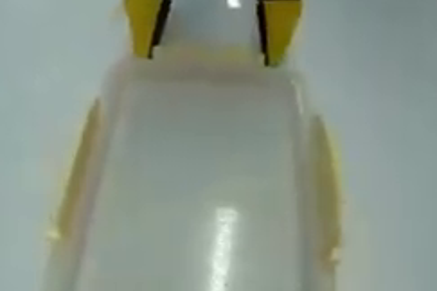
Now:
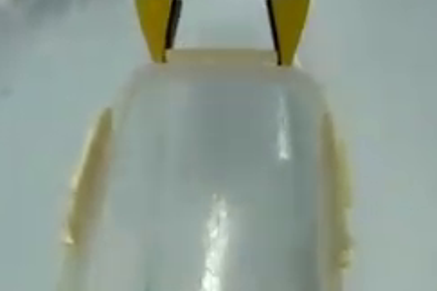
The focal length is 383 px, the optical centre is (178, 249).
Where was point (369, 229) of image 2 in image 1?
[319, 8]
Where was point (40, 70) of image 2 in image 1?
out of view
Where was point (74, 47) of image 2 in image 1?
out of view
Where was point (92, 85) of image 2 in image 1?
out of view
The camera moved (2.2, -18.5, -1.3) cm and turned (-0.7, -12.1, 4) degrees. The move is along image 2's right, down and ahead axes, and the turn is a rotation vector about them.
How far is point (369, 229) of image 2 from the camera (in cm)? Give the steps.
Same point in image 1: (319, 8)
Lens distortion: too large to triangulate
Depth ≈ 22.2 cm
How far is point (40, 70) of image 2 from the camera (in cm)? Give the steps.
Same point in image 1: out of view, so can't triangulate
Depth ≈ 39.4 cm
